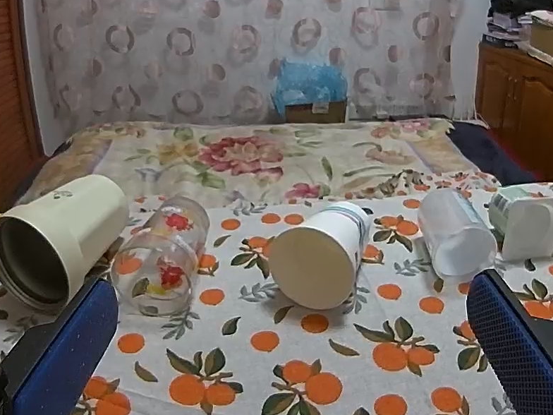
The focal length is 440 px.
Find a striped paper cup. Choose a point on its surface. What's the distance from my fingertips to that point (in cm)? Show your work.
Where the fingertips would meet: pixel (293, 267), depth ≈ 13.1 cm
Striped paper cup: pixel (320, 252), depth ≈ 31.1 cm
Ahead = object depth − fingertip depth = 31.1 − 13.1 = 18.0 cm
Right of the fingertips ≈ 1.9 cm
Down from the fingertips ≈ 3.7 cm
Total distance = √(ahead² + right² + down²) = √(18.0² + 1.9² + 3.7²) = 18.5 cm
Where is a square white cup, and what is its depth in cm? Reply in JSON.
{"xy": [528, 222], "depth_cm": 36.3}
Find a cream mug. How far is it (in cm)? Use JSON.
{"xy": [52, 243], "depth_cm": 28.0}
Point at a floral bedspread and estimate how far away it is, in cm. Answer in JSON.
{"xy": [267, 162], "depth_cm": 128.4}
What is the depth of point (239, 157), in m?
1.322
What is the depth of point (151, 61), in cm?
212.5
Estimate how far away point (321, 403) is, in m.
0.242
